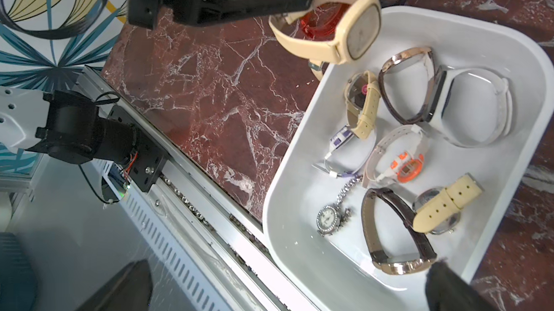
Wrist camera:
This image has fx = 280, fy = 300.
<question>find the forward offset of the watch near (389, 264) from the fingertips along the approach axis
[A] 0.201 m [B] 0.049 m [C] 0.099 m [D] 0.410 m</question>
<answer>[C]</answer>
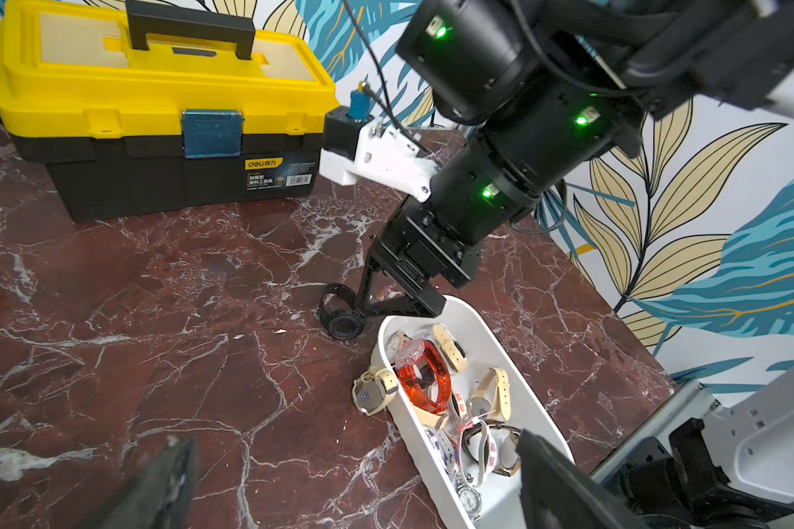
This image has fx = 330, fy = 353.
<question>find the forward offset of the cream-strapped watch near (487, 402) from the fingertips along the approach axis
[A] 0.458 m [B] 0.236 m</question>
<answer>[B]</answer>
